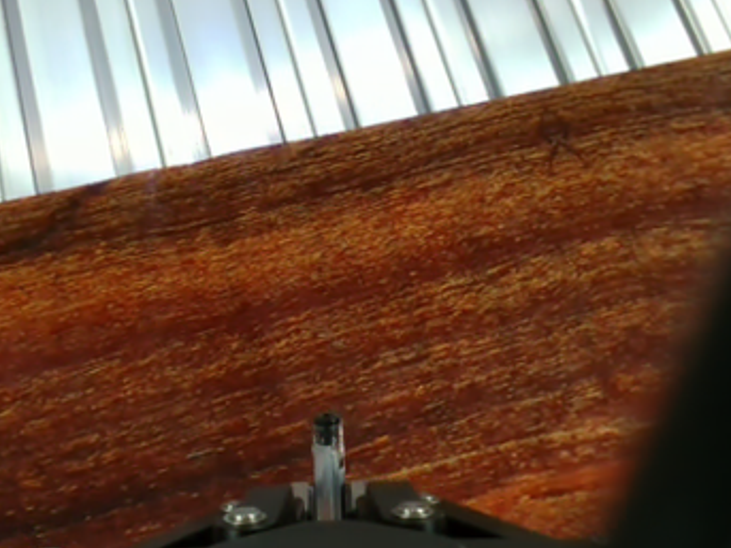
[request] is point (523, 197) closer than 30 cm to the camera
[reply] Nope.
